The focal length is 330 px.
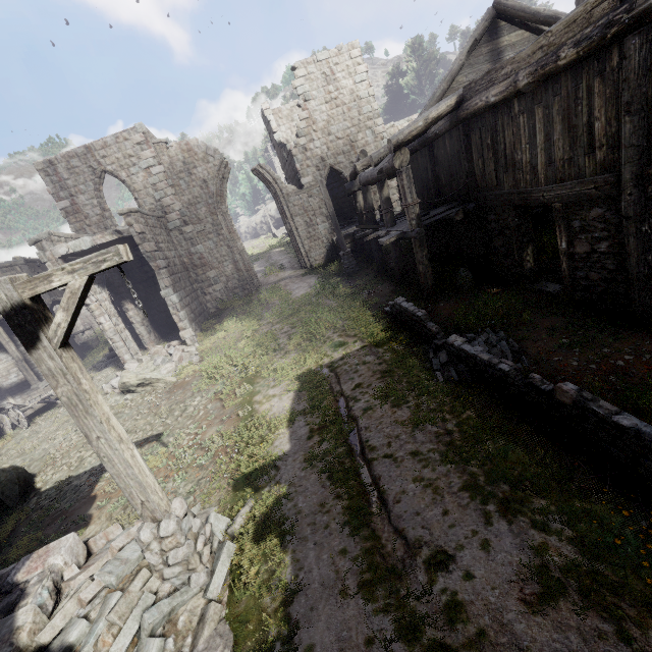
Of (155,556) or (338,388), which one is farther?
(338,388)

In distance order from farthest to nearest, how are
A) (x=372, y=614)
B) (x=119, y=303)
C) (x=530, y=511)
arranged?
(x=119, y=303) → (x=530, y=511) → (x=372, y=614)

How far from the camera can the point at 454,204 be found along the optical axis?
1091cm

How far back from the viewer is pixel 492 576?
356 cm

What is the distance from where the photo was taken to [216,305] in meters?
20.3

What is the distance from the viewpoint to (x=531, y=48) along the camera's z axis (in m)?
6.80

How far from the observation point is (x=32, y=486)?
937 centimetres

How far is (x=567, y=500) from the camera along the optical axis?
4.03 meters

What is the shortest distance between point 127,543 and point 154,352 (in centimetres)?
1071

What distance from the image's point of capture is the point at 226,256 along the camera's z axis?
66.2 feet

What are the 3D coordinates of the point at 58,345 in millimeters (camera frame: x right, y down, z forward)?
(-3150, 234, 3840)

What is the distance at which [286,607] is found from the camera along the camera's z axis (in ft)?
13.1

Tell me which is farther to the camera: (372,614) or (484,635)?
(372,614)

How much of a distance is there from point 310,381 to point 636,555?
6556mm

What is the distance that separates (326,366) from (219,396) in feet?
11.3

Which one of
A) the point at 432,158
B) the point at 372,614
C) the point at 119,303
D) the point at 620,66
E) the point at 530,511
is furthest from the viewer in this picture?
the point at 119,303

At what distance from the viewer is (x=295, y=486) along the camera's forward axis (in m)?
5.67

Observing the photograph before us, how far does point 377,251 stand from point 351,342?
22.0 feet

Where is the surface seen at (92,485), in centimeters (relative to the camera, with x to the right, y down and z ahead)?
(-586, 399, 816)

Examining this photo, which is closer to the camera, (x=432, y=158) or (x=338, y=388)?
(x=338, y=388)

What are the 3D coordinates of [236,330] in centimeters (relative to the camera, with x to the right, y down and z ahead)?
(-421, 22, 1539)

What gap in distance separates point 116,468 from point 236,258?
1716cm

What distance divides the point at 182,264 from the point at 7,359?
13.1m
